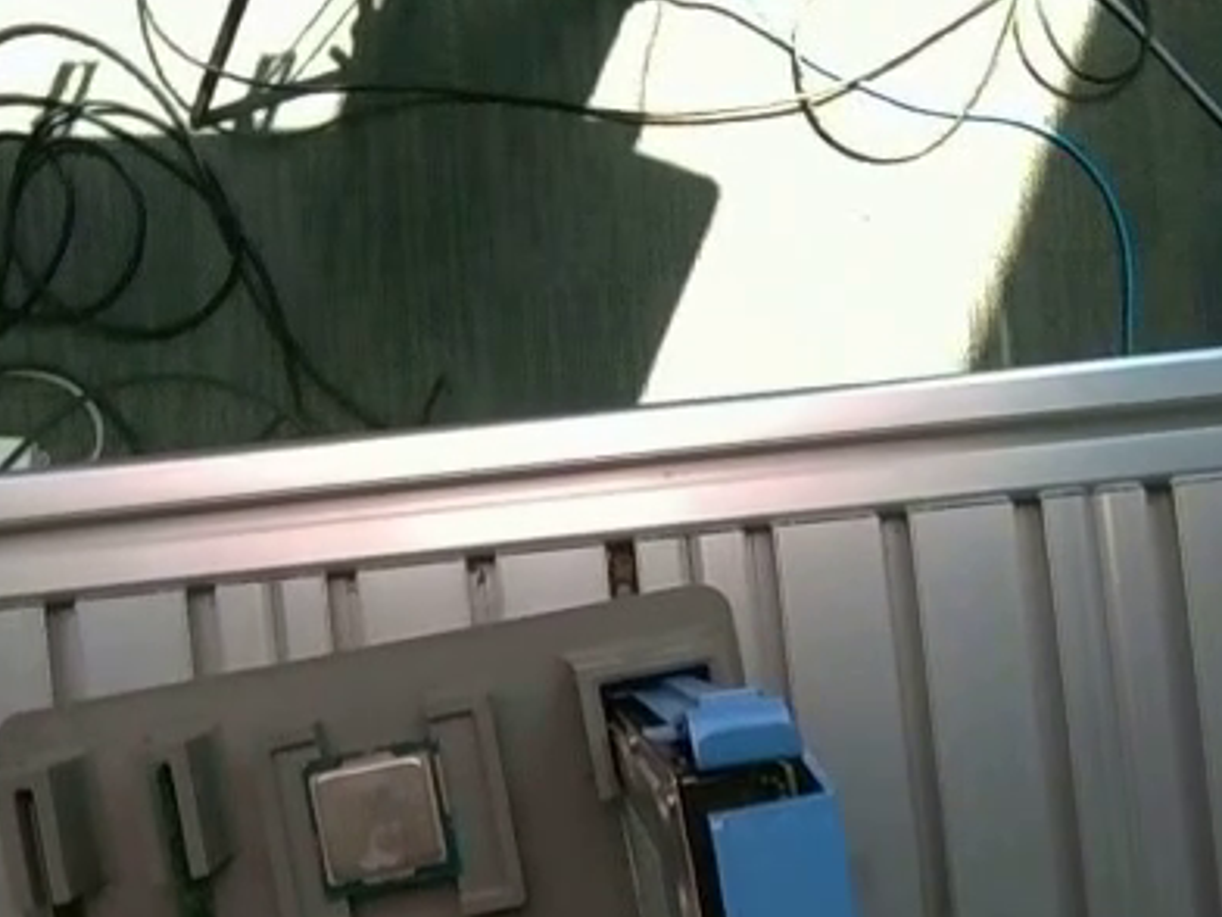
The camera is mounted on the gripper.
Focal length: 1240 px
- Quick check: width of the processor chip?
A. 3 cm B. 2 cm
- A
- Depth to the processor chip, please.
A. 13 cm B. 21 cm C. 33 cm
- C
